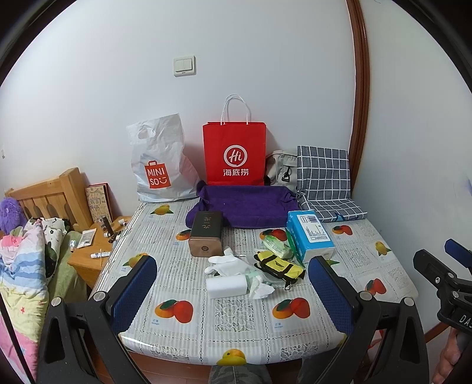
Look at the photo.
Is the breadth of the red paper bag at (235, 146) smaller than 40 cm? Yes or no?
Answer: yes
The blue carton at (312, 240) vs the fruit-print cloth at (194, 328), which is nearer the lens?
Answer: The fruit-print cloth, by the look of it.
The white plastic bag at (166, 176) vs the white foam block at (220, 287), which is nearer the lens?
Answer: That would be the white foam block.
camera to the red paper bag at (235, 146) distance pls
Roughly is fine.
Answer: Around 63 cm.
